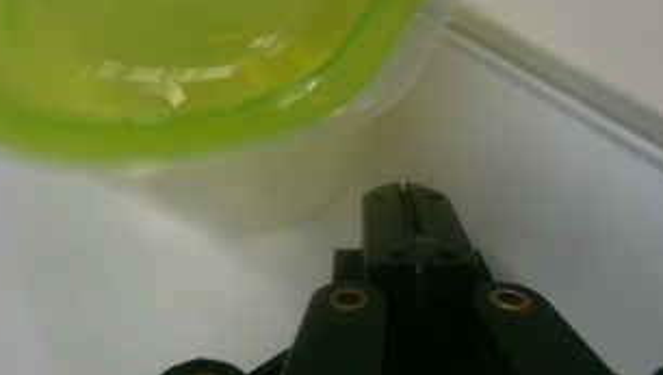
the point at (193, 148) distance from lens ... 124 millimeters
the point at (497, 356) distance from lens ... 61 millimeters
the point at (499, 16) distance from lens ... 139 millimeters
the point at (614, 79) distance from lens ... 123 millimeters
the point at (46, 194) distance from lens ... 141 millimeters
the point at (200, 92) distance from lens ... 142 millimeters
